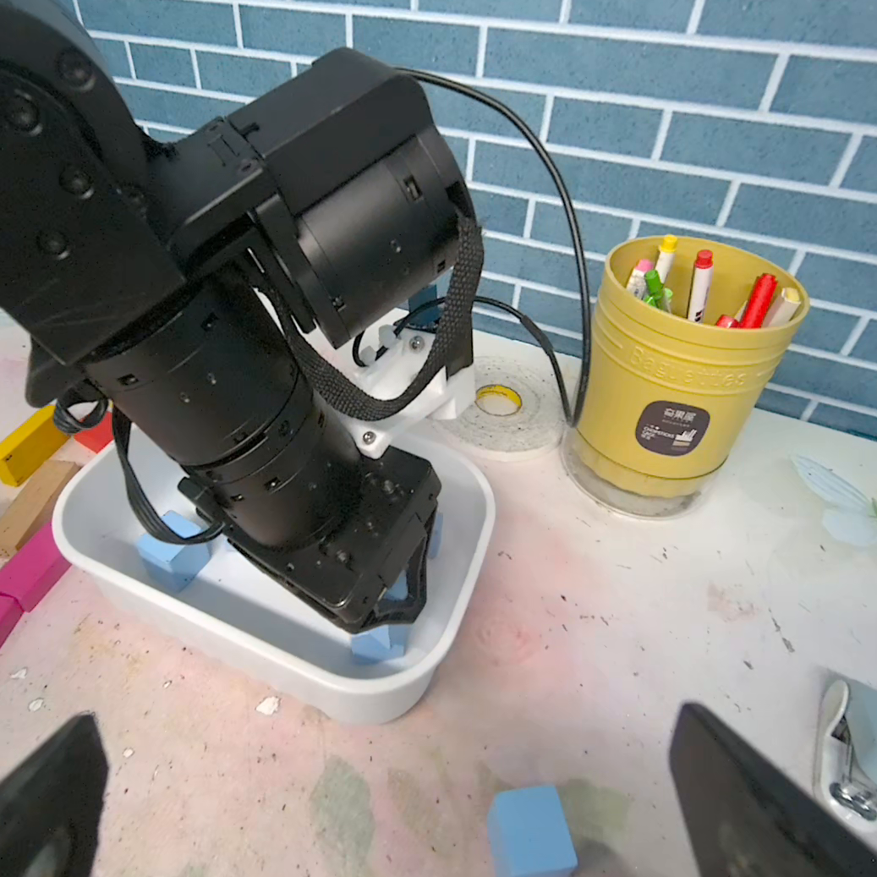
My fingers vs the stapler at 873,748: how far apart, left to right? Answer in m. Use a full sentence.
The sideways correction needed to align the end effector with the stapler at 873,748 is 0.232 meters to the right.
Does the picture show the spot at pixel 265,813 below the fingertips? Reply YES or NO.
YES.
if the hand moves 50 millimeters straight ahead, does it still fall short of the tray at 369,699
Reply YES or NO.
YES.
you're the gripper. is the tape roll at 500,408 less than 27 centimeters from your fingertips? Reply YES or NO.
NO.
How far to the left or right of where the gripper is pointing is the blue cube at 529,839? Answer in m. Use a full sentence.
The lateral move that lines the hand up with the blue cube at 529,839 is 0.067 meters to the right.
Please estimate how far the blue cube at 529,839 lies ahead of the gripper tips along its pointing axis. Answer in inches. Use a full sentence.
Only counting the approach direction, the blue cube at 529,839 is forward of the fingertip plane by 3.3 inches.
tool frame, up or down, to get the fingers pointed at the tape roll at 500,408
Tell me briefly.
You'd move down.
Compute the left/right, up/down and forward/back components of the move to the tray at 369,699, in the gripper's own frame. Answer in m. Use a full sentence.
Move the gripper 0.004 meters to the left, 0.151 meters down and 0.124 meters forward.
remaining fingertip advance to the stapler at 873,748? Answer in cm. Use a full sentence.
To be level with the stapler at 873,748, the gripper must still advance 11.1 centimeters.
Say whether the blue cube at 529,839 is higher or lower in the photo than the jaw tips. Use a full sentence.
The blue cube at 529,839 is lower in the photo.
